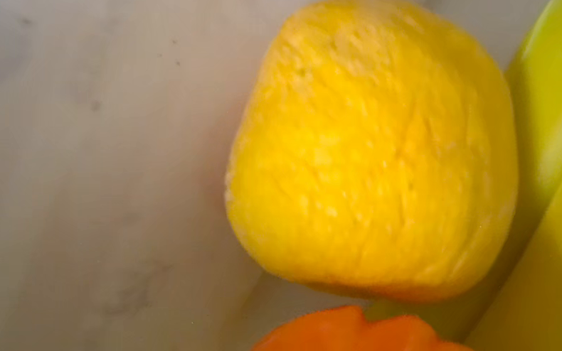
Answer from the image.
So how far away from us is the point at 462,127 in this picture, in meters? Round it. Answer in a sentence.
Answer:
Seen from the camera, the point at 462,127 lies at a depth of 0.09 m.
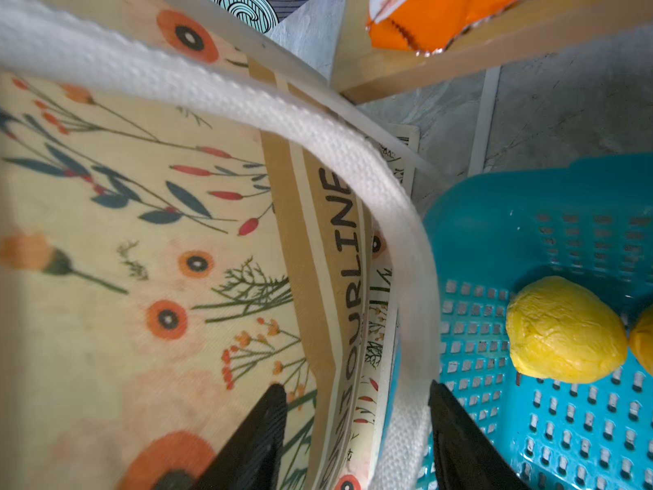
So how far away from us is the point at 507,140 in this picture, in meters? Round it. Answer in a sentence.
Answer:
Seen from the camera, the point at 507,140 lies at a depth of 0.21 m.
